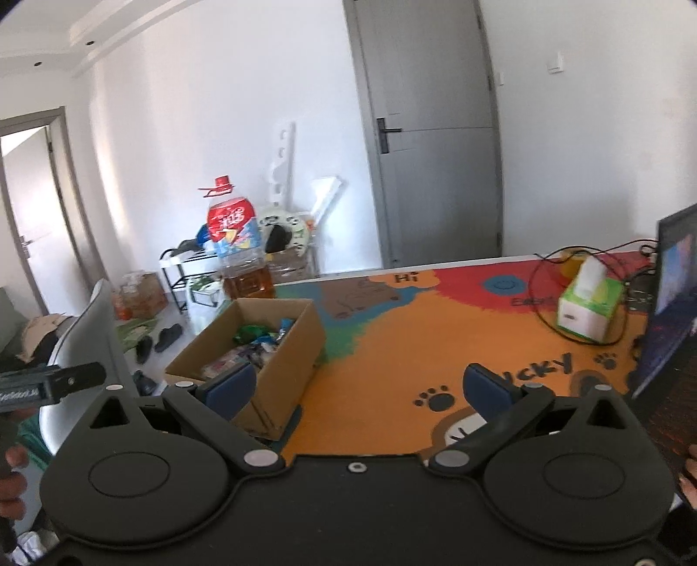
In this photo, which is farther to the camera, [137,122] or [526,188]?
[137,122]

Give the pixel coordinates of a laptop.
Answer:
(670,305)

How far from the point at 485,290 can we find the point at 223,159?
195.6cm

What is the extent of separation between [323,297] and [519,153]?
151.5cm

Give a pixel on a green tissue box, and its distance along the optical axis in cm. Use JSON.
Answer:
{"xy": [588, 311], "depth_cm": 40.8}

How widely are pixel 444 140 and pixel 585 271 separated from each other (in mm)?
1662

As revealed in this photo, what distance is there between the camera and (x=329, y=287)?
0.736 metres

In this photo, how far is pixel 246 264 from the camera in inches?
25.65

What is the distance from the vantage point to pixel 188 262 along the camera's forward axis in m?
2.286

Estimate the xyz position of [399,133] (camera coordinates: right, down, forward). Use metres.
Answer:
(0.255, -0.938, 1.844)

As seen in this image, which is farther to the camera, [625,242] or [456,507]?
[625,242]

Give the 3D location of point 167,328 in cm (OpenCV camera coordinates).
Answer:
(-142.3, 31.4, 211.3)

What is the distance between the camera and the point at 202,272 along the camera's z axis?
7.666 ft

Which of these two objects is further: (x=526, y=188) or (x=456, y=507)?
(x=526, y=188)

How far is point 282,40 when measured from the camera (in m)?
1.568

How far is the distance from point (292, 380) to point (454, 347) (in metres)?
0.249

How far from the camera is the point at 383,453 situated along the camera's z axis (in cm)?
33.6

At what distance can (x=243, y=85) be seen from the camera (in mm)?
1707

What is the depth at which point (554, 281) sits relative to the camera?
0.603 m
